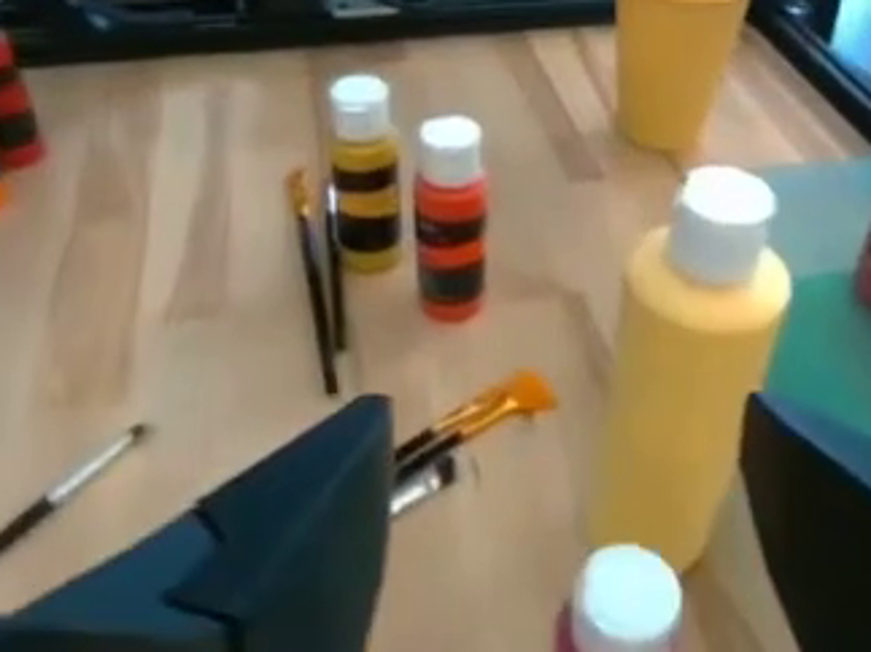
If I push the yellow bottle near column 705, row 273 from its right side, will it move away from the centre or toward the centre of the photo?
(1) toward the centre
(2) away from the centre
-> 1
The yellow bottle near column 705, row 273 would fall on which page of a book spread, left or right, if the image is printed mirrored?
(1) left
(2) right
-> 1
